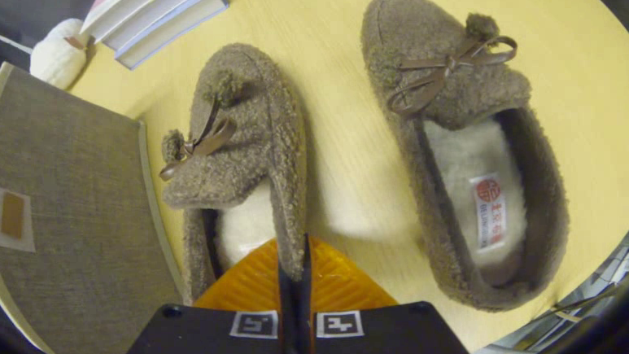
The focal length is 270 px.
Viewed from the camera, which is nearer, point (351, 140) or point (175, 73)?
point (351, 140)

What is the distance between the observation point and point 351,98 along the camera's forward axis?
218 mm

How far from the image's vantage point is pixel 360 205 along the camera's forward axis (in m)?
0.20

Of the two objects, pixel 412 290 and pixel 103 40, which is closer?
pixel 412 290

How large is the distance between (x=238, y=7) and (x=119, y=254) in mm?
339

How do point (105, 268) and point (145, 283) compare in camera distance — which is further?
point (145, 283)

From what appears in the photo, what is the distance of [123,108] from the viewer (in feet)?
0.92

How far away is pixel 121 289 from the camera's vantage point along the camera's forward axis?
146mm

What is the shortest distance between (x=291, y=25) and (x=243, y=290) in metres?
0.28

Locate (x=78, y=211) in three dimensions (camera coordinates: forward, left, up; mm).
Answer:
(138, 171, -38)

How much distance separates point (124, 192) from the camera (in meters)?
0.20

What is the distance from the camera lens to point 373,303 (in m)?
0.09

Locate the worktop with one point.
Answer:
[567, 50]

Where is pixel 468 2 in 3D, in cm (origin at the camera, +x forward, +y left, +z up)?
(20.0, -18.3, 21.7)

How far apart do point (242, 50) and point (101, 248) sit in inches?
8.10

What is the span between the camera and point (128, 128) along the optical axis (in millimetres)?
233

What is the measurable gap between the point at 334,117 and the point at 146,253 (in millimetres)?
217

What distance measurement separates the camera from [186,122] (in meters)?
0.25
